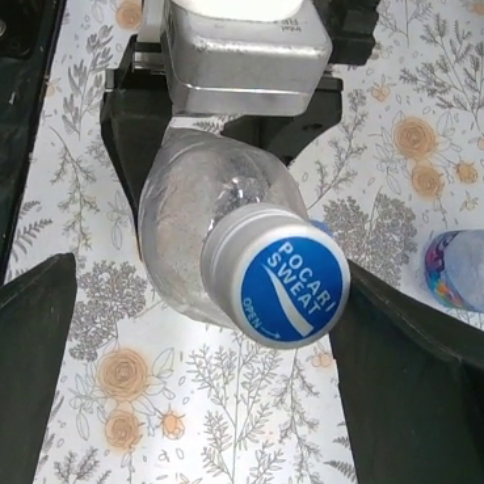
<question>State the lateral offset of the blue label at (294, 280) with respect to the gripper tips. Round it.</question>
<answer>right 2 centimetres</answer>
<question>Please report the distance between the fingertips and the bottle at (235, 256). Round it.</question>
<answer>4 centimetres</answer>
